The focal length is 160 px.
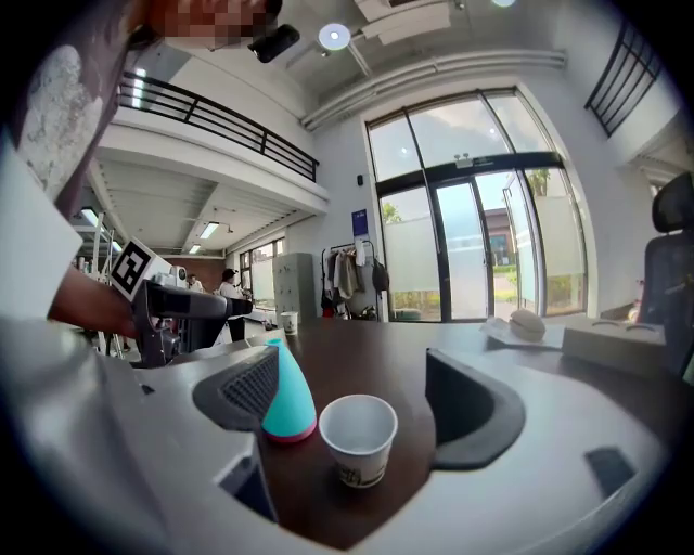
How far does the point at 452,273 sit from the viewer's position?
225.2cm

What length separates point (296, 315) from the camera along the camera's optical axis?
25.74 inches

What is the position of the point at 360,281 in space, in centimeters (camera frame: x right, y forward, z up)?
(16.6, 268.1, -16.1)

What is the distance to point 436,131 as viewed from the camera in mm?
2198

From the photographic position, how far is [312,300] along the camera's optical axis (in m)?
3.346

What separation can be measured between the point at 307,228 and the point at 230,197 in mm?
1664

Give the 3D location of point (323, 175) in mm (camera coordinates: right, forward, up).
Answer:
(-577, 3188, 2077)

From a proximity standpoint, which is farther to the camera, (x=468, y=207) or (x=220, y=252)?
(x=220, y=252)

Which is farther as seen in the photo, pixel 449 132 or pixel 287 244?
pixel 287 244

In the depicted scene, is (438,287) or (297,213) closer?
(438,287)

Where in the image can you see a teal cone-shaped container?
(285, 399)

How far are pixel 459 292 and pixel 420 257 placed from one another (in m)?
0.818

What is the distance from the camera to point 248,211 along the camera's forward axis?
3.192 metres

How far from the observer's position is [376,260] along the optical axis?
2.344 metres

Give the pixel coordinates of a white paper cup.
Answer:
(357, 438)

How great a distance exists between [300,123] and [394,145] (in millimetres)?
2289

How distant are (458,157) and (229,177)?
334.5 centimetres

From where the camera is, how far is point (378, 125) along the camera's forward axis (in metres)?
2.760

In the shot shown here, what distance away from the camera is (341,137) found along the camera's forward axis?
294.5 centimetres
